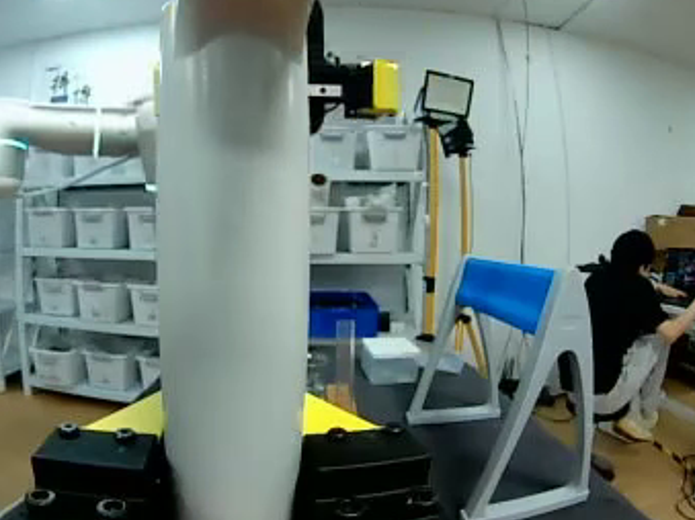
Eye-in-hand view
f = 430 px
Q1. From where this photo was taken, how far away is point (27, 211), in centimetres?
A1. 202.6 centimetres

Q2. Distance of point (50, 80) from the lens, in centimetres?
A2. 246.3 centimetres

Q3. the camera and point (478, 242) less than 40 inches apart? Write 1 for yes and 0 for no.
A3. 0

